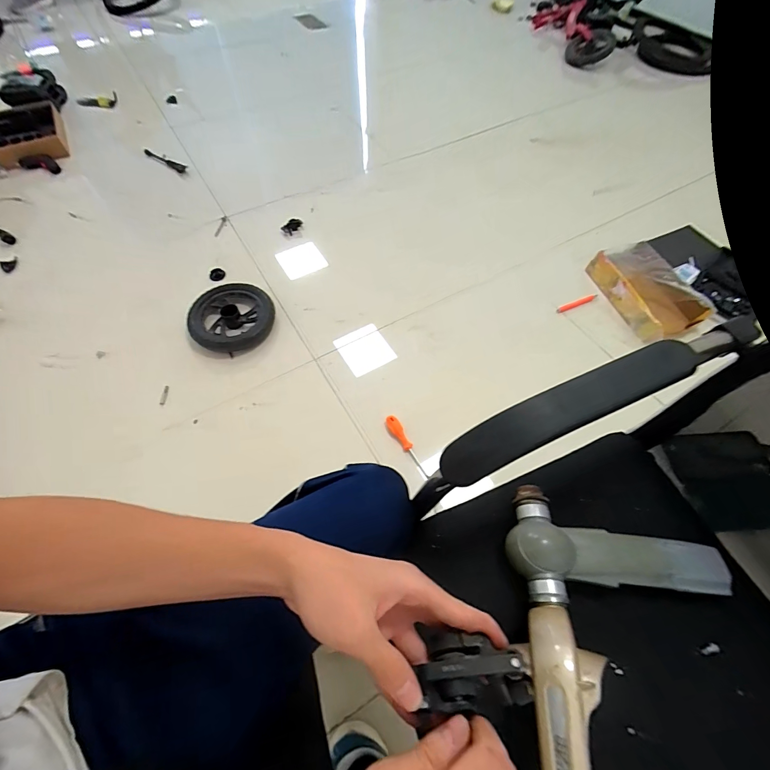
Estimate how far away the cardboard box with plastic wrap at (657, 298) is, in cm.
131.2
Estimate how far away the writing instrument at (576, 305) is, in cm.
132.7
